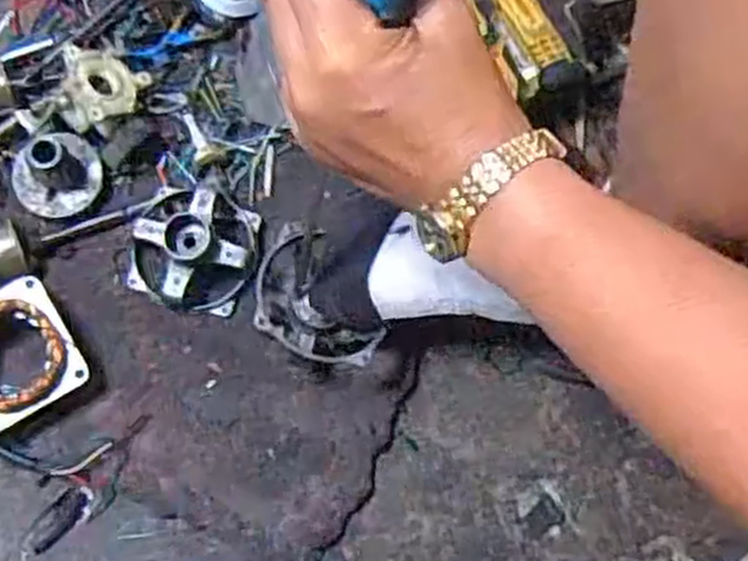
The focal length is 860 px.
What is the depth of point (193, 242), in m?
0.542
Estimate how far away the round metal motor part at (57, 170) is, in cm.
56.1
